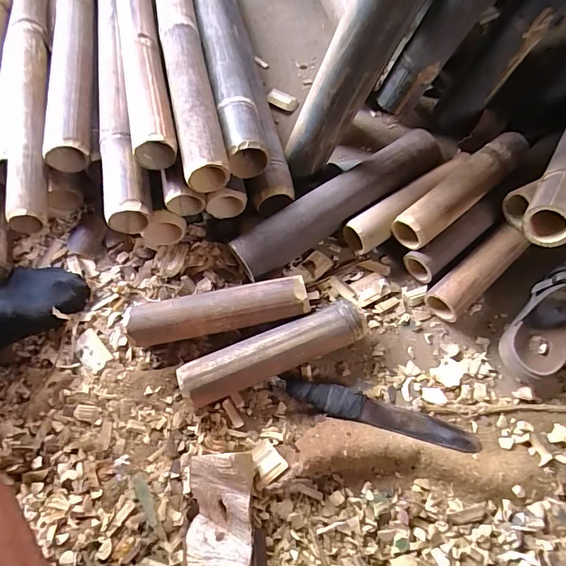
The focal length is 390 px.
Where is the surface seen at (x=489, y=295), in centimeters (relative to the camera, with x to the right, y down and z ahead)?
(31.6, 1.9, 58.3)

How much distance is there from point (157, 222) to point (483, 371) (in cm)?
50.4

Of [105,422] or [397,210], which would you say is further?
[397,210]

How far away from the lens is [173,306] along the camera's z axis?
51.9 centimetres

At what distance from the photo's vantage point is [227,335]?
1.801 ft

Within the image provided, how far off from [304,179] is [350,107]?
0.475 ft

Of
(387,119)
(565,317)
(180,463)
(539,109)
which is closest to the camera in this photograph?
(180,463)

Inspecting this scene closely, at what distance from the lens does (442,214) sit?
54.0 centimetres

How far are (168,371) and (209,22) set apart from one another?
0.544 metres

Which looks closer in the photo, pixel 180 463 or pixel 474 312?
pixel 180 463

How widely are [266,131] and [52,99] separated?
30.8 centimetres

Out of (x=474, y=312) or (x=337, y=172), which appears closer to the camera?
(x=474, y=312)

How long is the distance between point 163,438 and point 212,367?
11.6 centimetres

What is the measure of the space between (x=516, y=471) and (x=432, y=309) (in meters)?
0.230

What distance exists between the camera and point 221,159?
492 millimetres

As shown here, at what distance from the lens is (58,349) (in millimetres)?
551

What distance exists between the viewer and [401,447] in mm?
472

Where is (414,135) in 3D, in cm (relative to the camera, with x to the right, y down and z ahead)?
(21.0, -23.3, 61.9)

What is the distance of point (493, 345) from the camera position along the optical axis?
21.56 inches

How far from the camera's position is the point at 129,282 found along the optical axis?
0.594m

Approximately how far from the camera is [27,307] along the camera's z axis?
535 mm

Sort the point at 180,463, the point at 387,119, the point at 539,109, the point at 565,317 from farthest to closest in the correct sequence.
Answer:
1. the point at 387,119
2. the point at 539,109
3. the point at 565,317
4. the point at 180,463

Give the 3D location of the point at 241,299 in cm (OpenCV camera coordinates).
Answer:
(-5.4, 2.2, 51.7)
